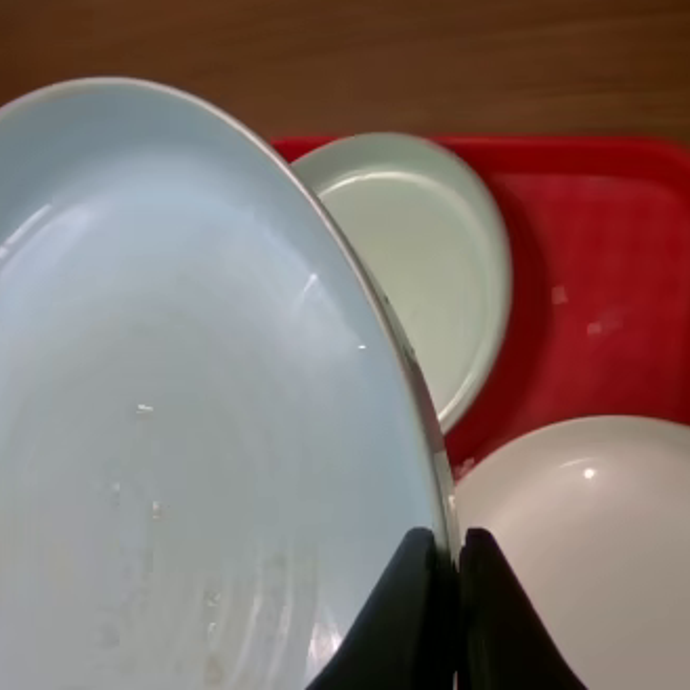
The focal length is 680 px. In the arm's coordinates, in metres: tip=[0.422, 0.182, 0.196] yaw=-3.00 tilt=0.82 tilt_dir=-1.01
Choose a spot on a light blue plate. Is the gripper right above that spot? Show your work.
Light blue plate: at (122, 397)
Spot straight below the gripper: (647, 539)
Offset right in the picture ~ -0.070 m
Offset up in the picture ~ 0.028 m
Picture right, in the arm's axes = (cos(yaw), sin(yaw)) = (cos(-3.00), sin(-3.00)) = (-0.990, -0.141)
Picture up, in the arm's axes = (-sin(yaw), cos(yaw)) = (0.141, -0.990)
Move = offset right * picture right + offset up * picture up = -0.070 * (-0.990, -0.141) + 0.028 * (0.141, -0.990) = (0.073, -0.018) m
New position = tip + move = (0.422, 0.182) + (0.073, -0.018) = (0.495, 0.164) m
Distance to move = sqrt(0.073**2 + (-0.018)**2) = 0.075 m
Lined up (within 0.02 m)? 0.075 >= 0.02, so no
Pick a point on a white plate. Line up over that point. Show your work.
White plate: at (686, 567)
Spot straight below the gripper: (647, 539)
Offset right in the picture ~ 0.013 m
Offset up in the picture ~ -0.009 m
Picture right, in the arm's axes = (cos(yaw), sin(yaw)) = (cos(-3.00), sin(-3.00)) = (-0.990, -0.141)
Picture up, in the arm's axes = (-sin(yaw), cos(yaw)) = (0.141, -0.990)
Move = offset right * picture right + offset up * picture up = 0.013 * (-0.990, -0.141) + (-0.009) * (0.141, -0.990) = (-0.014, 0.007) m
New position = tip + move = (0.422, 0.182) + (-0.014, 0.007) = (0.408, 0.189) m
Distance to move = sqrt((-0.014)**2 + 0.007**2) = 0.016 m
Lined up to begin with (within 0.02 m)? 0.016 < 0.02, so yes
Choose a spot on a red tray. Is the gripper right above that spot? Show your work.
Red tray: at (623, 250)
Spot straight below the gripper: (647, 539)
Offset right in the picture ~ -0.004 m
Offset up in the picture ~ 0.124 m
Picture right, in the arm's axes = (cos(yaw), sin(yaw)) = (cos(-3.00), sin(-3.00)) = (-0.990, -0.141)
Picture up, in the arm's axes = (-sin(yaw), cos(yaw)) = (0.141, -0.990)
Move = offset right * picture right + offset up * picture up = -0.004 * (-0.990, -0.141) + 0.124 * (0.141, -0.990) = (0.021, -0.122) m
New position = tip + move = (0.422, 0.182) + (0.021, -0.122) = (0.443, 0.060) m
Distance to move = sqrt(0.021**2 + (-0.122)**2) = 0.124 m
Lined up (within 0.02 m)? 0.124 >= 0.02, so no
